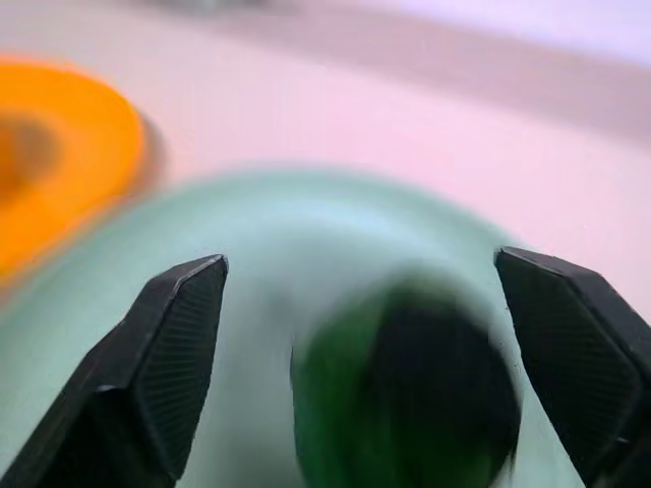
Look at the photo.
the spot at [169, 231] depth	16.9 cm.
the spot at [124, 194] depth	18.9 cm.
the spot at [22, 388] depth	11.9 cm.
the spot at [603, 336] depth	6.3 cm.
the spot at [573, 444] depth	7.0 cm.
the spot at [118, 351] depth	6.1 cm.
